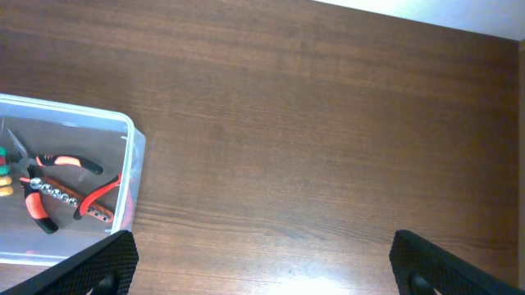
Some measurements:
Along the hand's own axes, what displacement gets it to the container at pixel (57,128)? left 31.2cm, down 7.1cm and forward 30.5cm
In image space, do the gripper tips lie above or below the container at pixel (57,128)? below
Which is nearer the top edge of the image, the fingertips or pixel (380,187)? pixel (380,187)
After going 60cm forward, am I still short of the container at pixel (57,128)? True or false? false
